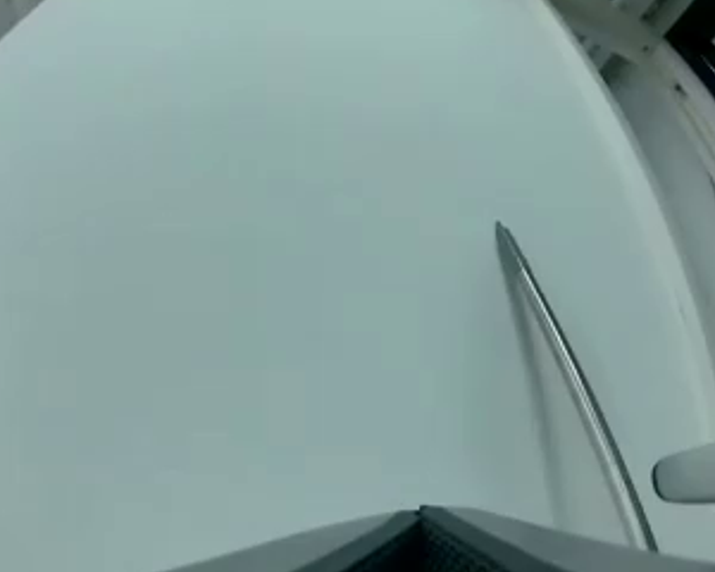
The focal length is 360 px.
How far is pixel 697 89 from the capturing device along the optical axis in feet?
4.19

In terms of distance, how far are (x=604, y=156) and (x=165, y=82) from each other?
2.628 feet

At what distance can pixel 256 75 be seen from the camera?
52.5 cm

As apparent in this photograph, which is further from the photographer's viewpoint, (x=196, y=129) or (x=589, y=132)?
(x=589, y=132)

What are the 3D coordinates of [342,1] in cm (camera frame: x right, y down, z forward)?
(-5.6, -64.7, 72.7)

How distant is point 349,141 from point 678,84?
2.10m

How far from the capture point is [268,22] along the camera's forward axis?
0.62m

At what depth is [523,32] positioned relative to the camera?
866 millimetres

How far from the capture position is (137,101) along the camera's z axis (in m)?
0.46

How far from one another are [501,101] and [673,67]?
1.83 metres

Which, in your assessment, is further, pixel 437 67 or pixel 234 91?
pixel 437 67

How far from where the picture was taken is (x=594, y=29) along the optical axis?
148.3 cm

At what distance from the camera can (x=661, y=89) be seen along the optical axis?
4.817 ft

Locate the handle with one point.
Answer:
(580, 377)

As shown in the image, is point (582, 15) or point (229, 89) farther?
point (582, 15)

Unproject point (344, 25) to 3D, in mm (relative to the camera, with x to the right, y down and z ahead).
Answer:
(-42, -528, 664)

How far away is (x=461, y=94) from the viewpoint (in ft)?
2.00

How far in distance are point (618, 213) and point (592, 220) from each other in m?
0.09
